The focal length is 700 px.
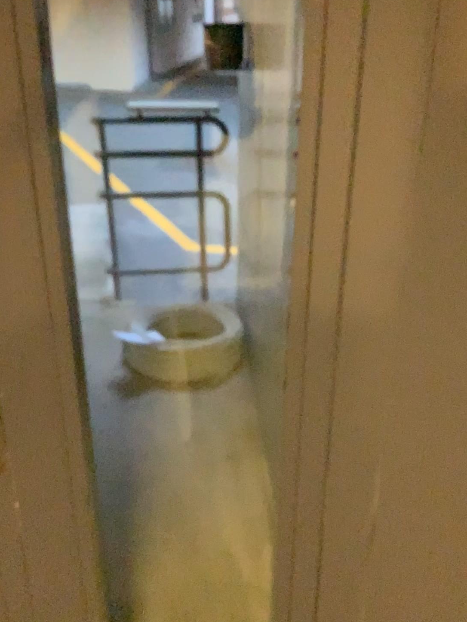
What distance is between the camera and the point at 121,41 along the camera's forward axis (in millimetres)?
1918

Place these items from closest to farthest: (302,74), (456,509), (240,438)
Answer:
(302,74) < (456,509) < (240,438)

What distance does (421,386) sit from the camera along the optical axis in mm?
861

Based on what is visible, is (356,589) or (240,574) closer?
(356,589)

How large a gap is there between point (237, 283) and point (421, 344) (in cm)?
179

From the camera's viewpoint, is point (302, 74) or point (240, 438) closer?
point (302, 74)

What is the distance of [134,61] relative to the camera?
5.22 ft

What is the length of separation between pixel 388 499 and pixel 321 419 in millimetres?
167

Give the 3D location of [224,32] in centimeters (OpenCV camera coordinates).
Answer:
(-2, -62, 156)

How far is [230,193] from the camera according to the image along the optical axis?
7.43ft

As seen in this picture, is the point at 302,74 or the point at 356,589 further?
the point at 356,589

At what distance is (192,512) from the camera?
209 cm

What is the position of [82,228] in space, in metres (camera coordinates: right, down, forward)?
(-0.46, -0.25, 2.13)

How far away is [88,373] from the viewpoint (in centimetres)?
257

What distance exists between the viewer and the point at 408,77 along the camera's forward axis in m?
0.70

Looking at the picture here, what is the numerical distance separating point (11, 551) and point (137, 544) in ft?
3.51

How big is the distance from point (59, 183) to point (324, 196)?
287mm

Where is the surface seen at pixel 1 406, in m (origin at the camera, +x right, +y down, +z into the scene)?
(-0.28, 0.12, 0.85)

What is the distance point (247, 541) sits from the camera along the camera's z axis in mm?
1985

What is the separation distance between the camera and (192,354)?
2287 mm

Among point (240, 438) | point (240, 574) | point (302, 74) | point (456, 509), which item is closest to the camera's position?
point (302, 74)

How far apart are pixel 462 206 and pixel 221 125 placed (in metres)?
1.14

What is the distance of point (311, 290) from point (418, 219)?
14 centimetres
